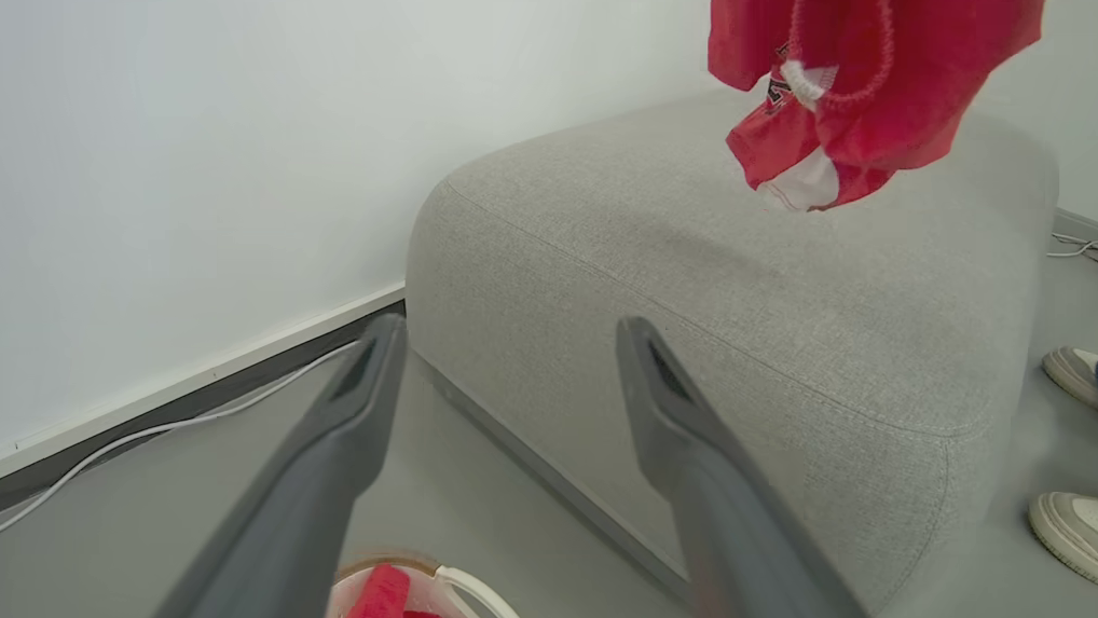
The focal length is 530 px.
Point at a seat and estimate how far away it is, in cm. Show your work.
Pixel: (666, 257)
Opposite edges: (408, 261), (1020, 384)
Size in the image = √((1020 - 408)² + (384 - 261)²) = 624 px
True size ≈ 51.4 cm
Distance = focal length · true size / size in the image = 530 · 51.4 / 624 = 43.7 cm
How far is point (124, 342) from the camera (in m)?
0.53
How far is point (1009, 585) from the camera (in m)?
0.53
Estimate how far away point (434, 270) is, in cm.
53.9
